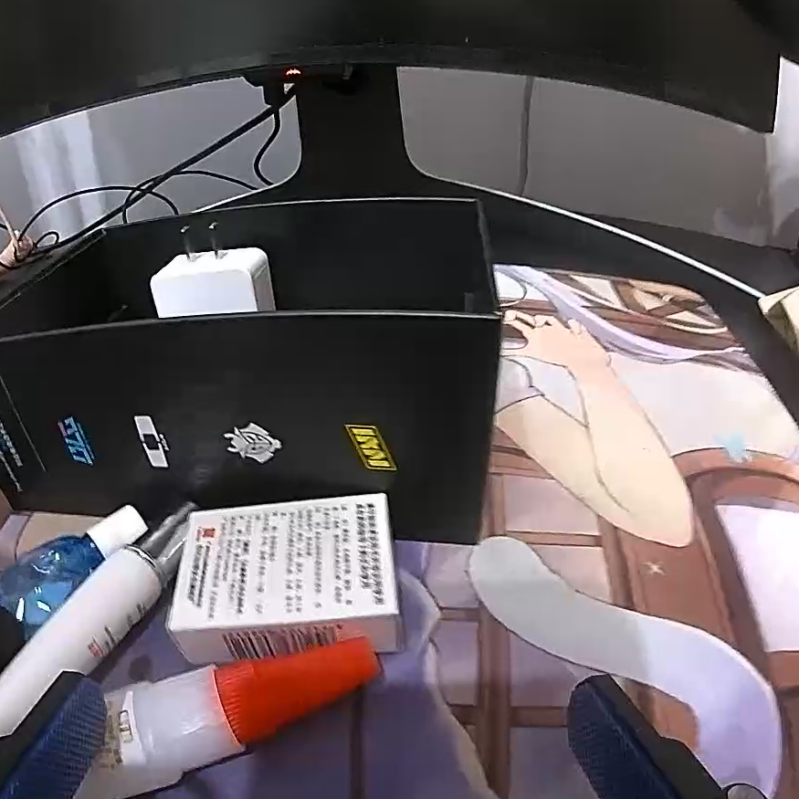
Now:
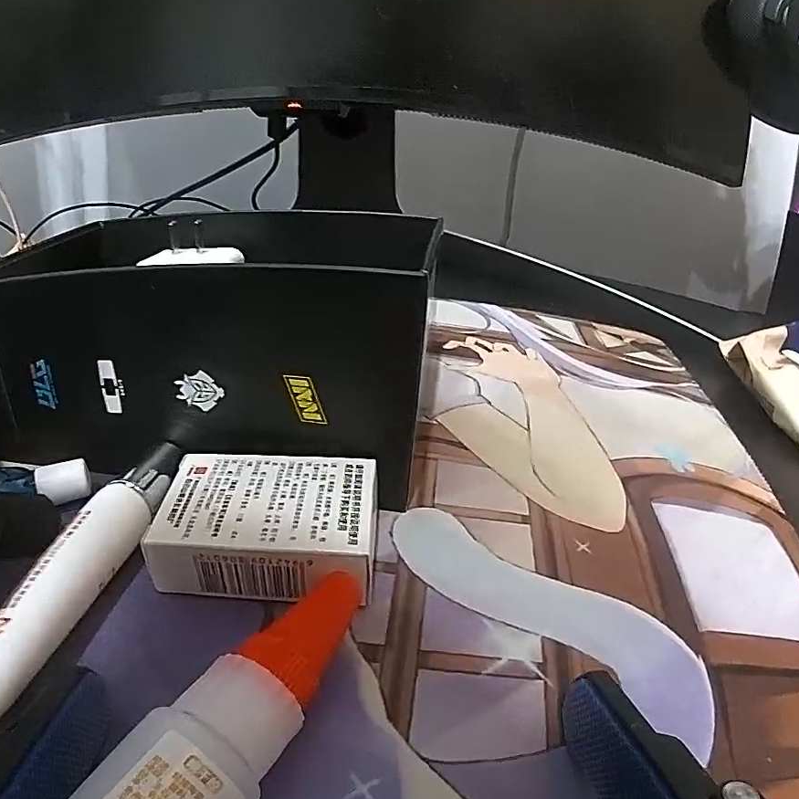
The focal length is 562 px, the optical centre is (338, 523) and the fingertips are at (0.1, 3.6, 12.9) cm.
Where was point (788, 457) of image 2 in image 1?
out of view
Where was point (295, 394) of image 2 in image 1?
[360, 443]
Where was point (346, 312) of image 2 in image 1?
[410, 356]
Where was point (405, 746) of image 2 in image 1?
out of view
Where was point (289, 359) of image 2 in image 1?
[350, 408]
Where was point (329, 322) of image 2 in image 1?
[392, 368]
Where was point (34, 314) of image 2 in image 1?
[56, 373]
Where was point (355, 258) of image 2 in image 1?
[398, 269]
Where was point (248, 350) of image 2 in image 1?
[304, 400]
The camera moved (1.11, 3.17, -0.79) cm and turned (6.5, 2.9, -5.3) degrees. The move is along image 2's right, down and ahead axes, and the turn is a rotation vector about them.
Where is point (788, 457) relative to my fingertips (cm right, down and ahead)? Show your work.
Same point in image 1: out of view, so can't triangulate
Depth: about 21.5 cm
Right of the camera: about 22.8 cm
Down from the camera: about -3.4 cm
From the fingertips = (right, down, depth) - fingertips = (22.8, -3.4, 21.5) - (0.1, 3.6, 12.9) = (22.7, -7.0, 8.6) cm
Between the fingers? no
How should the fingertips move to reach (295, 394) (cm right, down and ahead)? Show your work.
Same point in image 1: (360, 443)
Lens distortion: small
With the camera's turn undone = (360, 443) rotated by (-6.5, -2.9, 5.3) degrees = (336, 508)
Shift in y = 508 - 394 = 114 px
Pixels from centre = 508 - 523 = -15 px
Depth = (focal length * move down - pixels from centre * move ahead) / shift = (562 * 3.17 - (-15) * (-0.79)) / 114 = (1781.54 - 11.85) / 114 = 1769.69 / 114 = 15.5 cm
Right of the camera = (x - centre x) * depth / focal length = (295 - 338) * 15.5 / 562 = -1.2 cm
Down from the camera = (y - centre y) * depth / focal length = (394 - 523) * 15.5 / 562 = -3.6 cm
From the fingertips = (right, down, depth) - fingertips = (-1.2, -3.6, 15.5) - (0.1, 3.6, 12.9) = (-1.3, -7.2, 2.6) cm
Between the fingers? no
